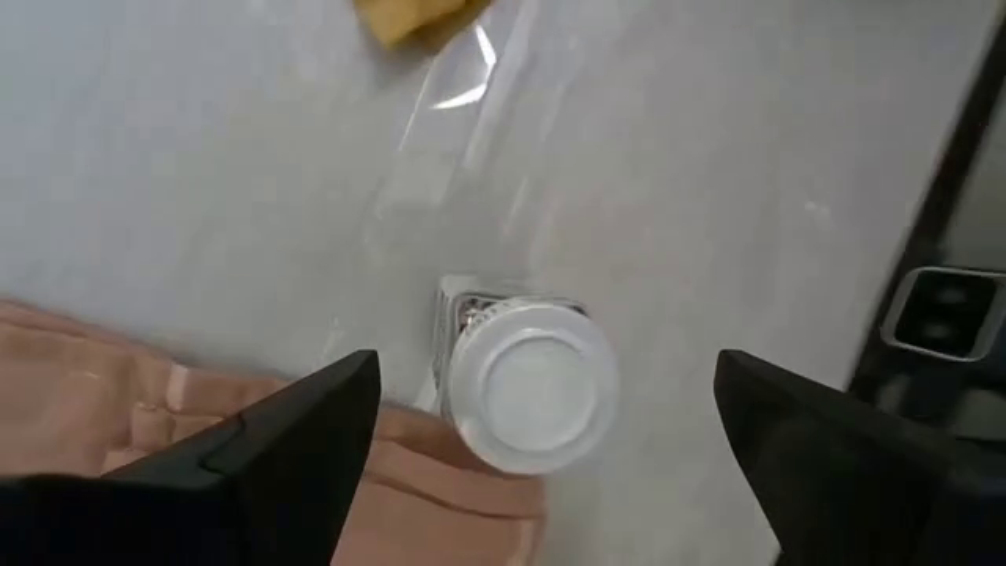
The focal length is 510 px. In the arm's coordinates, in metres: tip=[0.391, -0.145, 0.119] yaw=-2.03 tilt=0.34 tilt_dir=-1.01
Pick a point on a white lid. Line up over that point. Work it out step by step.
White lid: pixel (532, 378)
Spot straight below the gripper: (535, 360)
Offset right in the picture ≈ 0.000 m
Offset up in the picture ≈ -0.004 m
Picture right, in the arm's axes = (cos(yaw), sin(yaw)) = (cos(-2.03), sin(-2.03)) = (-0.443, -0.896)
Picture up, in the arm's axes = (-sin(yaw), cos(yaw)) = (0.896, -0.443)
Move = offset right × picture right + offset up × picture up = 0.000 × (-0.443, -0.896) + (-0.004) × (0.896, -0.443) = (-0.004, 0.002) m
Goal = tip + move = (0.391, -0.145) + (-0.004, 0.002) = (0.387, -0.143) m
Length of the move = √((-0.004)² + 0.002²) = 0.004 m
Lined up before the move (within 0.02 m)? 0.004 < 0.02, so yes
